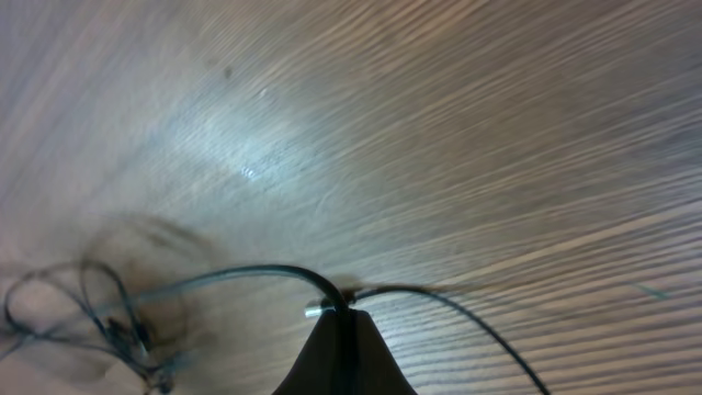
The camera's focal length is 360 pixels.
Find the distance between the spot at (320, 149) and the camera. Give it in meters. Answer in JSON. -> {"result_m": 0.209}
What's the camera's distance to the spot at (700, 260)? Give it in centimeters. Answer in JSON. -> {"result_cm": 15.9}
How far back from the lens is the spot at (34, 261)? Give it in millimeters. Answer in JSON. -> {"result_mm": 376}
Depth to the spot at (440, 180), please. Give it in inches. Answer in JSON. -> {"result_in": 7.5}
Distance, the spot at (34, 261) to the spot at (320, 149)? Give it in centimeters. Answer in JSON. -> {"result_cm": 37.2}
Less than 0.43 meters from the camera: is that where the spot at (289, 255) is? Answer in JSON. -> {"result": true}
